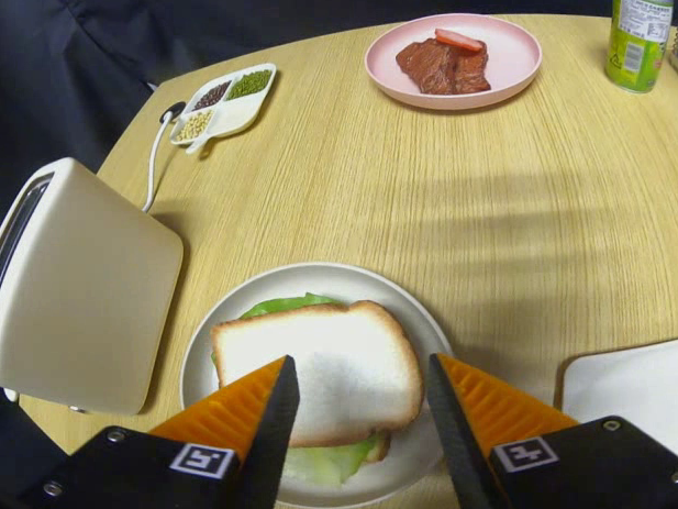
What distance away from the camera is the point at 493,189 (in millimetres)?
272

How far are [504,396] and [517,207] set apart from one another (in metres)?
0.199

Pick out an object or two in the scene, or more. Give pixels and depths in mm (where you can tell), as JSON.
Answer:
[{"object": "green-labelled bottle", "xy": [640, 21]}, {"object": "white tray", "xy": [652, 389]}, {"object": "leafy greens", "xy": [289, 303]}, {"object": "round wooden table", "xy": [591, 202], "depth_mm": 234}, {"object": "white round plate", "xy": [423, 332], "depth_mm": 217}, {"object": "cream toaster", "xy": [79, 290], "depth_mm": 221}]

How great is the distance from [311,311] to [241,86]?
1.396 feet

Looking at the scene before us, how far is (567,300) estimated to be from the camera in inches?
8.33

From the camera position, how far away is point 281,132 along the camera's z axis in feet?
1.302

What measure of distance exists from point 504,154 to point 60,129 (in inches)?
39.60

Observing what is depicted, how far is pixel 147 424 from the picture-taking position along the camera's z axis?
270 millimetres

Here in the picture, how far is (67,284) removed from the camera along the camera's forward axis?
8.29 inches

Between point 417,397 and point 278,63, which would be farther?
point 278,63

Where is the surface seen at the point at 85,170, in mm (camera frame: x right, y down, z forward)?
(-206, -69, 230)

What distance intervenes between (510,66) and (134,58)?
922mm

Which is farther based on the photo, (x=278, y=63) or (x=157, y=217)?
(x=278, y=63)

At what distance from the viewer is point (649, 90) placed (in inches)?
9.79

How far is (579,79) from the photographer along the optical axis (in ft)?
0.961

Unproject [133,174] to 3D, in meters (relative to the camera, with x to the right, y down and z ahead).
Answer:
(-0.315, -0.130, 0.472)

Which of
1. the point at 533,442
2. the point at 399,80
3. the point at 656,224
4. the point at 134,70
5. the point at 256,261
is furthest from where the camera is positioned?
the point at 134,70

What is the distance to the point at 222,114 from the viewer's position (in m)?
0.435
